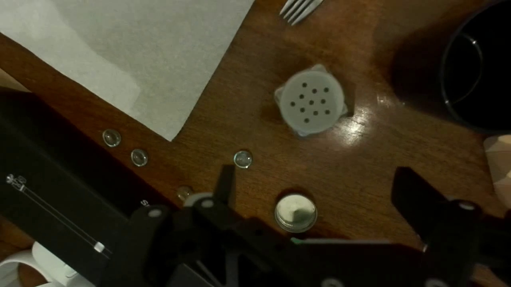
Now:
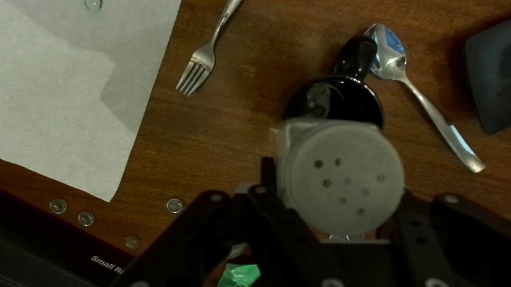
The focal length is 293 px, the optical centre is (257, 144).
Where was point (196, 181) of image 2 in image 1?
[273, 134]
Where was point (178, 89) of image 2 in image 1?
[282, 14]
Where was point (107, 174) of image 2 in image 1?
[173, 109]
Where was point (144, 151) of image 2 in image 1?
[221, 88]
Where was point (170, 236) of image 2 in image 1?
on the gripper
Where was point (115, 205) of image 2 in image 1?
[174, 148]
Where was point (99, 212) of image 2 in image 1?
[155, 153]
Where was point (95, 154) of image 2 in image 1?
[164, 83]
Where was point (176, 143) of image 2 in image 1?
[260, 85]
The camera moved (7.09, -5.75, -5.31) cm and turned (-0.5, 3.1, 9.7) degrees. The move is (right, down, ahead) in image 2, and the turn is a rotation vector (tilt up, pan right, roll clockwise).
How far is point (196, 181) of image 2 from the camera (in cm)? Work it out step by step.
Same point in image 1: (273, 134)
Lens distortion: small
Corrected for the turn = (273, 134) rotated by (0.5, -3.1, -9.7) degrees = (255, 130)
Parallax in x = 255 − 196 = 59 px
Pixels from centre = 255 − 257 = -2 px
Depth = (focal length × move right − pixels from centre × move ahead) ÷ parallax = (293 × 7.09 − (-2) × (-5.31)) ÷ 59 = (2077.37 − 10.62) ÷ 59 = 2066.75 ÷ 59 = 35.0 cm
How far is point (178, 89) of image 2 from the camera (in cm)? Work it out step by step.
Same point in image 1: (282, 14)
Lens distortion: small
Corrected for the turn = (282, 14) rotated by (0.5, -3.1, -9.7) degrees = (244, 10)
Parallax in y = 10 − 89 = -79 px
Pixels from centre = 10 − 144 = -134 px
Depth = (focal length × move down − pixels from centre × move ahead) ÷ parallax = (293 × (-5.75) − (-134) × (-5.31)) ÷ (-79) = (-1684.75 − 711.54) ÷ (-79) = -2396.29 ÷ (-79) = 30.3 cm
